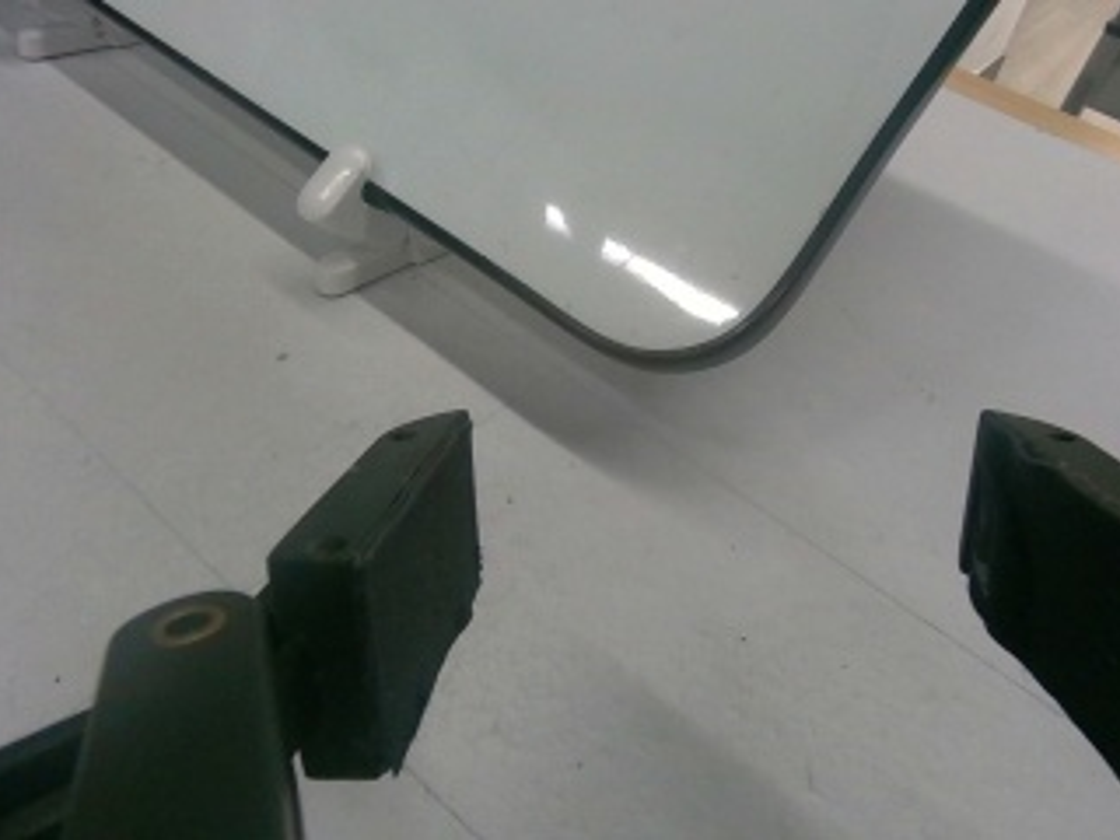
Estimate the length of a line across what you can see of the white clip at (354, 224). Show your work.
Real size ~ 3.5 cm
Opposite edges: (337, 148), (367, 281)
Size in pixels = sqrt((367 - 337)**2 + (281 - 148)**2) = 136 px
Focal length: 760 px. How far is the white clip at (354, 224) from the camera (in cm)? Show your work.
Depth = focal length * real size / size in pixels = 760 * 3.5 / 136 = 19.6 cm
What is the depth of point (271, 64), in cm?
21.0
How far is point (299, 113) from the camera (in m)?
0.204
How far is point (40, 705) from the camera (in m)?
0.130
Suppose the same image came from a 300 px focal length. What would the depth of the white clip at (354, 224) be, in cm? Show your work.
Depth = focal length * real size / size in pixels = 300 * 3.5 / 136 = 7.7 cm
